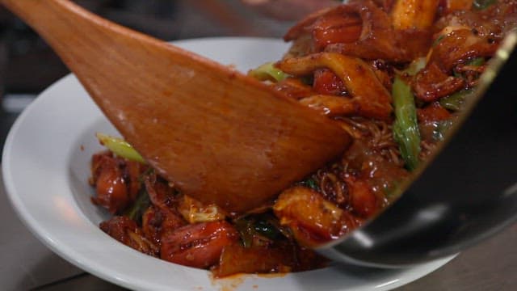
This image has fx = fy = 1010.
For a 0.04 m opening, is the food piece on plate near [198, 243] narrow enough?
Yes.
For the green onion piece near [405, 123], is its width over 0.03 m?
No.
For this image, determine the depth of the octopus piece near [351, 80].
About 0.534 m.
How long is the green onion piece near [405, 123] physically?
About 0.050 m.
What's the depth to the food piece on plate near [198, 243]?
About 0.523 m.
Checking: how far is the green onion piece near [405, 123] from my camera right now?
About 0.533 m.
